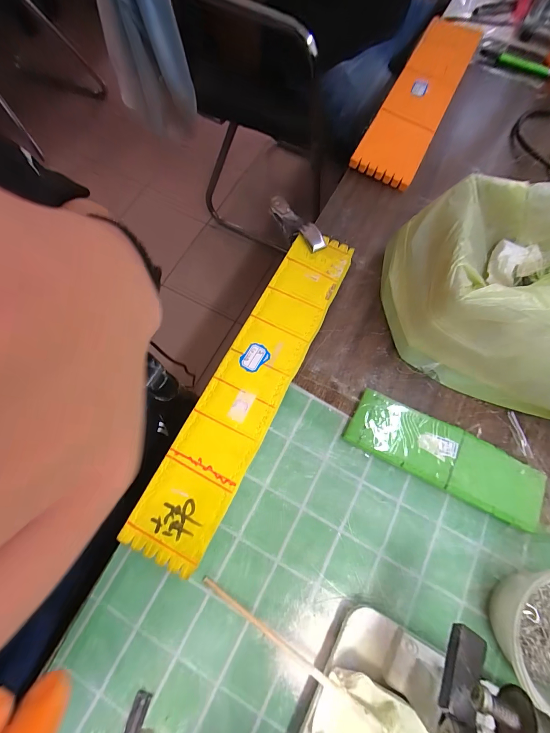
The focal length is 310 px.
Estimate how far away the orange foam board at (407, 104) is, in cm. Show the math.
Opposite edges: (461, 23), (377, 180)
Actual span ≈ 25.0 cm
Span in pixels = sqrt((461 - 377)^2 + (180 - 23)^2) = 178 px
Distance = focal length * actual span / span in pixels = 310 * 25.0 / 178 = 43.5 cm
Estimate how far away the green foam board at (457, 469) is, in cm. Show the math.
Opposite edges: (354, 411), (542, 506)
Actual span ≈ 19.8 cm
Span in pixels = sqrt((542 - 354)^2 + (506 - 411)^2) = 211 px
Distance = focal length * actual span / span in pixels = 310 * 19.8 / 211 = 29.1 cm
